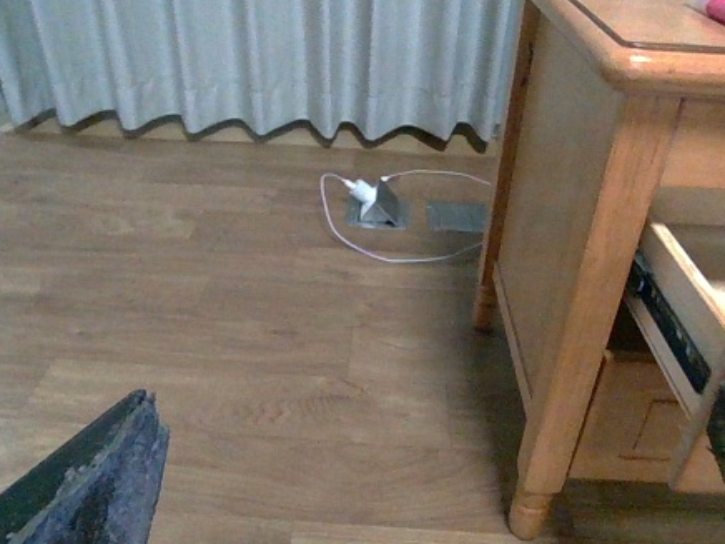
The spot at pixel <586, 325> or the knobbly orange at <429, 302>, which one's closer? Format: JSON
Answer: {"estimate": null}
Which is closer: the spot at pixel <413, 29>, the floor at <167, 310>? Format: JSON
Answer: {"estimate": "floor at <167, 310>"}
